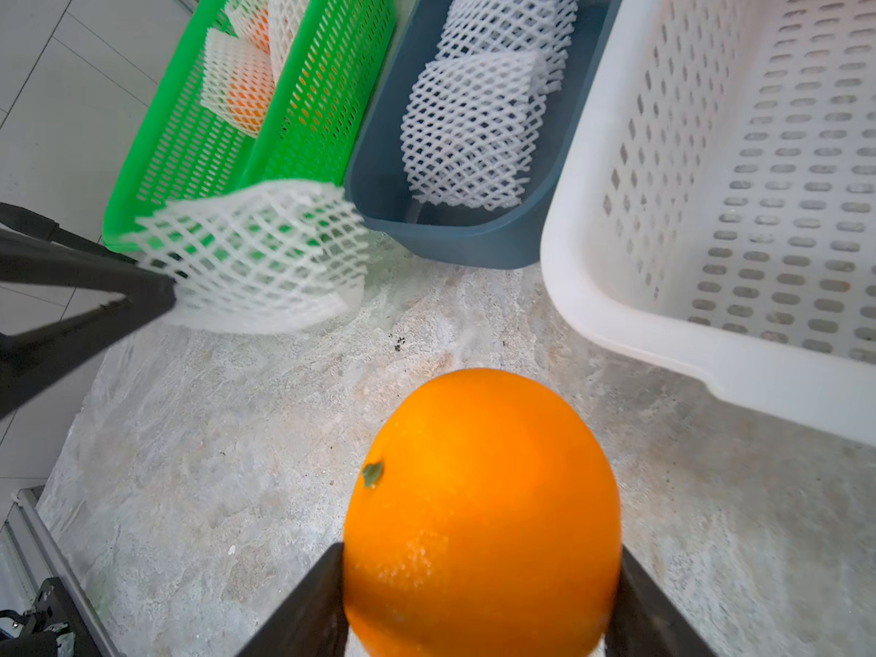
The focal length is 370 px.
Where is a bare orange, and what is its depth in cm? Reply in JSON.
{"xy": [482, 489], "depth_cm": 7.4}
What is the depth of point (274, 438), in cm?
33.2
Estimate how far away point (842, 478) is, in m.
0.159
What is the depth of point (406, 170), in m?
0.286
